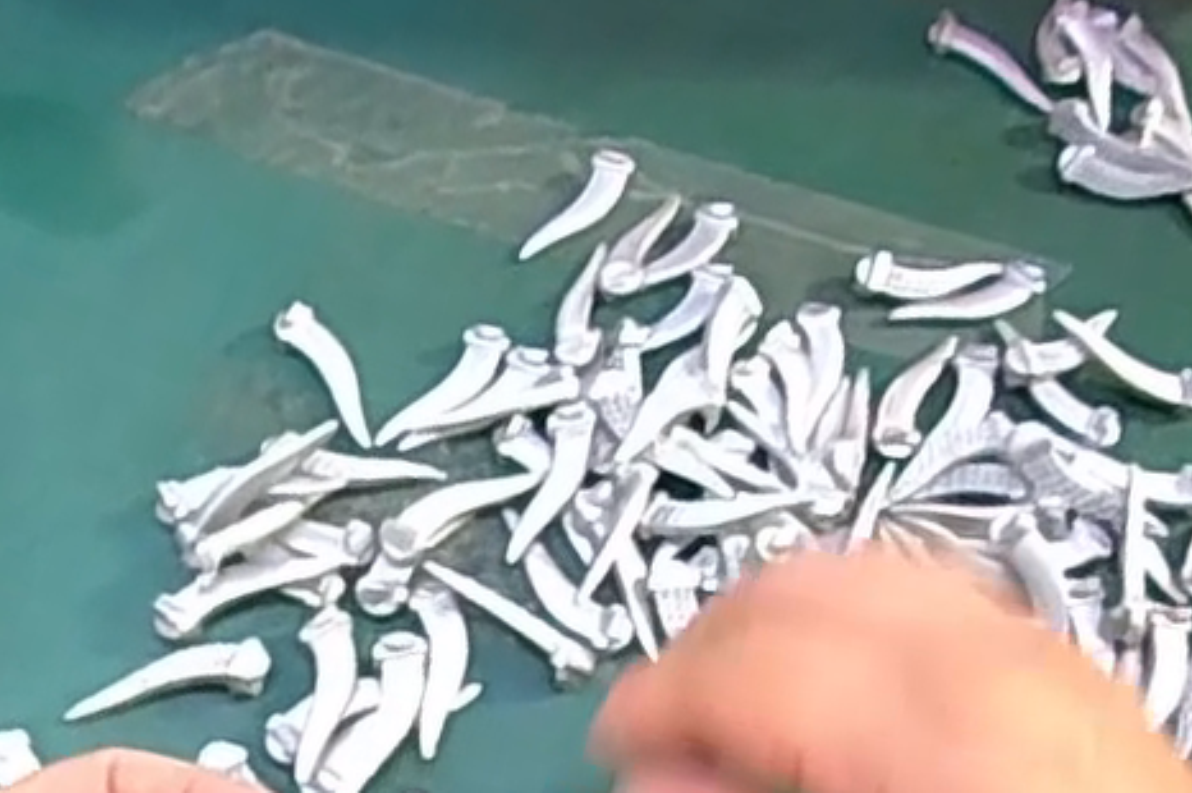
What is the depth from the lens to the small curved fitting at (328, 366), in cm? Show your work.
Edges: (276, 315), (372, 444)
Physical span across the view ≈ 3.6 cm
Apparent span = sqrt((372 - 276)^2 + (444 - 315)^2) = 161 px
Focal length ≈ 1560 px
Distance = focal length * physical span / apparent span = 1560 * 3.6 / 161 = 34.9 cm
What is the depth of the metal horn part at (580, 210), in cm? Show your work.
Edges: (611, 149), (524, 260)
Physical span across the view ≈ 3.5 cm
Apparent span = sqrt((611 - 524)^2 + (260 - 149)^2) = 141 px
Distance = focal length * physical span / apparent span = 1560 * 3.5 / 141 = 38.7 cm
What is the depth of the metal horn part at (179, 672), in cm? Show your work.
Edges: (67, 709), (265, 680)
Physical span across the view ≈ 3.9 cm
Apparent span = sqrt((265 - 67)^2 + (709 - 680)^2) = 200 px
Distance = focal length * physical span / apparent span = 1560 * 3.9 / 200 = 30.4 cm
